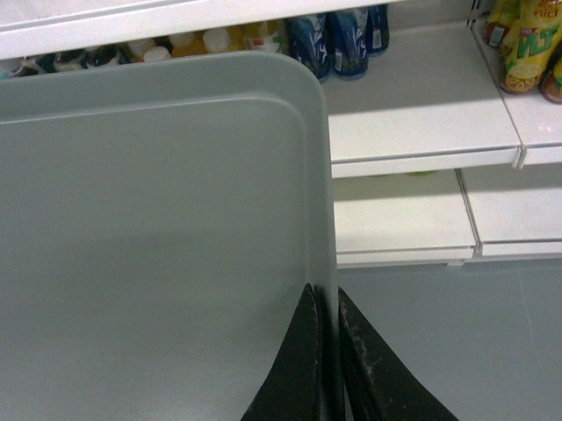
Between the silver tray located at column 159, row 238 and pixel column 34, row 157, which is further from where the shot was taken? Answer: Pixel column 34, row 157.
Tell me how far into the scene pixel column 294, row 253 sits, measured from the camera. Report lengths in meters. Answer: 0.112 m.
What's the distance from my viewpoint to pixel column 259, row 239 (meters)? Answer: 0.117 m.
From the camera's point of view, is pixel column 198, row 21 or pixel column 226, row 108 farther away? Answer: Pixel column 198, row 21.
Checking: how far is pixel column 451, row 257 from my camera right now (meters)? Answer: 0.805 m.
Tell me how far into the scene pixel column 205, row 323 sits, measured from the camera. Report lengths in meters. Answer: 0.105 m.
